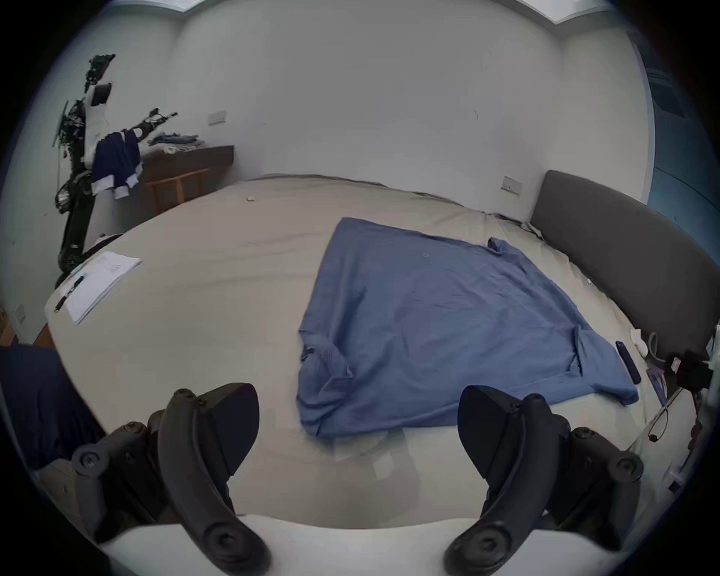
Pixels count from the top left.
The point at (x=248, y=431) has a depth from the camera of 7.1 centimeters.
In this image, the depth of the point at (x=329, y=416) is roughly 15.8 centimeters.
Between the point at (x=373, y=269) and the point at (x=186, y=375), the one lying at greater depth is the point at (x=373, y=269).
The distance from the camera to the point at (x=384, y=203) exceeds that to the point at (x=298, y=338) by 60.0 centimeters.
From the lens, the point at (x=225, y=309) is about 24.8 centimeters away.
